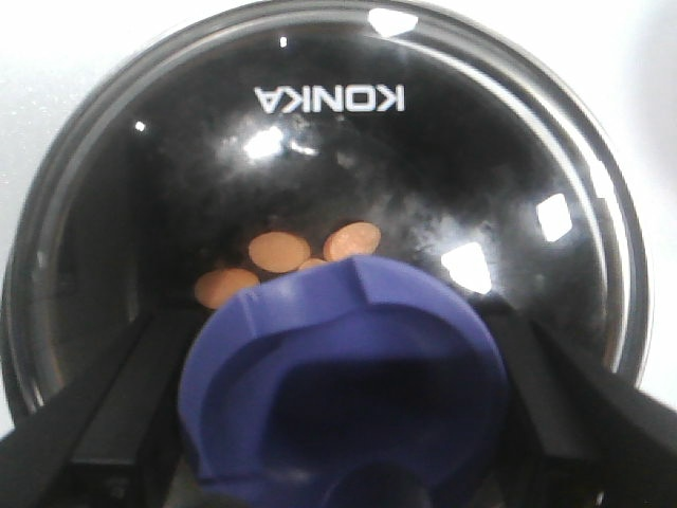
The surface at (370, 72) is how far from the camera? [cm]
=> 13.2 cm
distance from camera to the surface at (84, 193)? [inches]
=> 5.1 in
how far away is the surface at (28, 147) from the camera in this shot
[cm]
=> 23.2 cm
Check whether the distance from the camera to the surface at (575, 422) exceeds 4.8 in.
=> no
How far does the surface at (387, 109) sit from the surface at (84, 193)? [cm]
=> 7.9 cm
